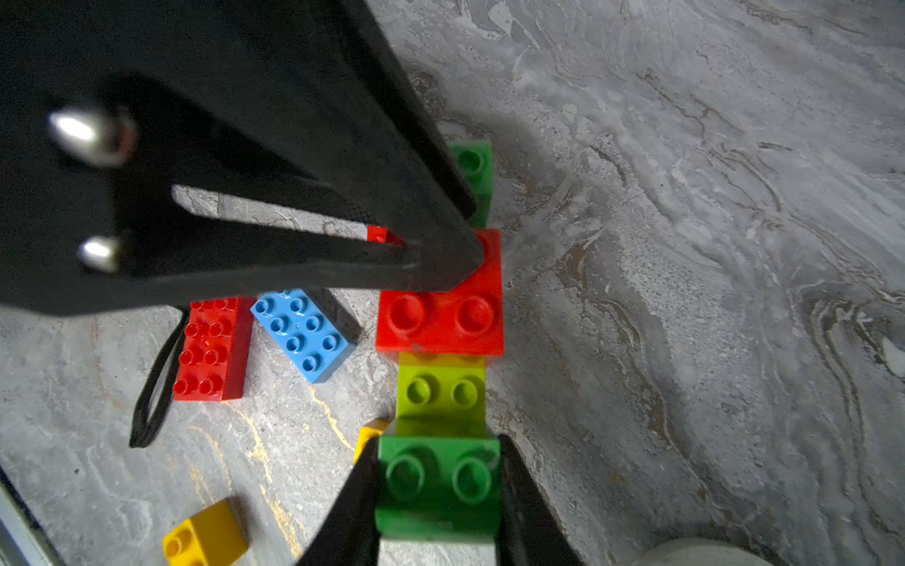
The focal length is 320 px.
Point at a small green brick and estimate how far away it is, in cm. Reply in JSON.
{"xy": [473, 152], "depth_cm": 10.2}
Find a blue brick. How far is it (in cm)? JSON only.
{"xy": [303, 331], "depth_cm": 20.1}
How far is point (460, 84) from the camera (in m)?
0.267
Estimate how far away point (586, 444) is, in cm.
19.2
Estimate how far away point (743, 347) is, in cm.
20.2
